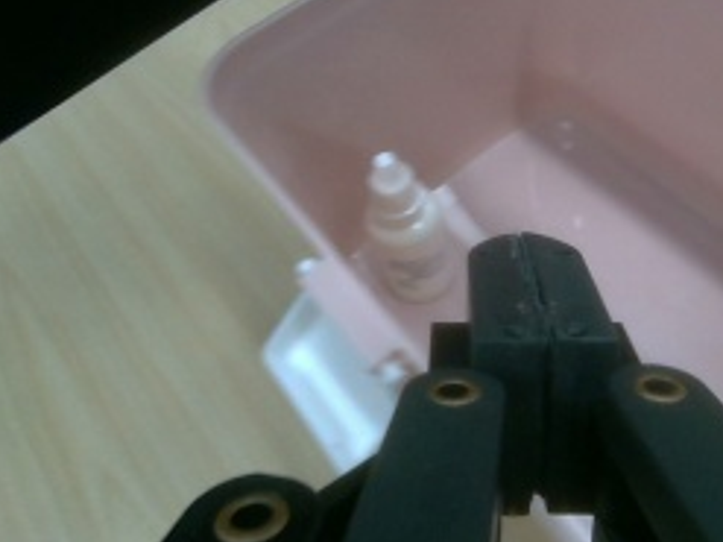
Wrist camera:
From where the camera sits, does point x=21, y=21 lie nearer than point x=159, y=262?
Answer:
No
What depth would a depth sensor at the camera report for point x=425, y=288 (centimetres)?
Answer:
About 27.7cm
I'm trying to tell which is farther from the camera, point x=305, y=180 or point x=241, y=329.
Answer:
Point x=241, y=329
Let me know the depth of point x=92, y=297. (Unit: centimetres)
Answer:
About 34.8cm
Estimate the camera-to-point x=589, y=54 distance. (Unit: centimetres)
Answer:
About 26.9cm
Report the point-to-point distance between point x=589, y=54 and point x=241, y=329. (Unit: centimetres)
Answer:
About 20.4cm
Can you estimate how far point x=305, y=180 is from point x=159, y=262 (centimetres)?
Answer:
About 12.1cm
